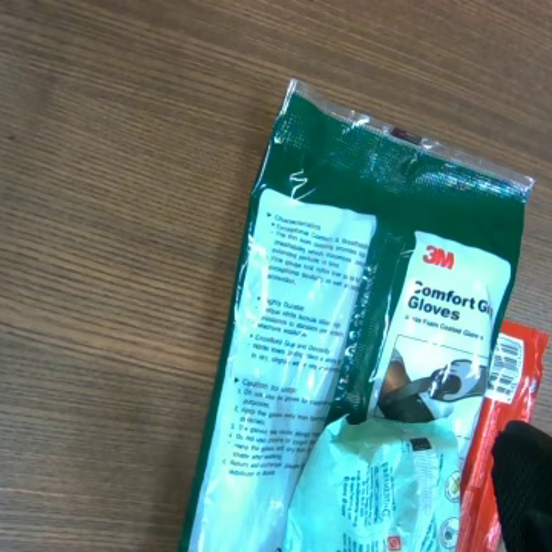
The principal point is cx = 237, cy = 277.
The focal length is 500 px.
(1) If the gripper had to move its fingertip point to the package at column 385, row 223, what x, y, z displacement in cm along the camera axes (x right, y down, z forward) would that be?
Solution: (6.4, -5.7, 11.7)
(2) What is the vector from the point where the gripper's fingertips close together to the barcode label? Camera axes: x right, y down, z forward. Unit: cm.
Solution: (13.1, 0.1, 14.3)
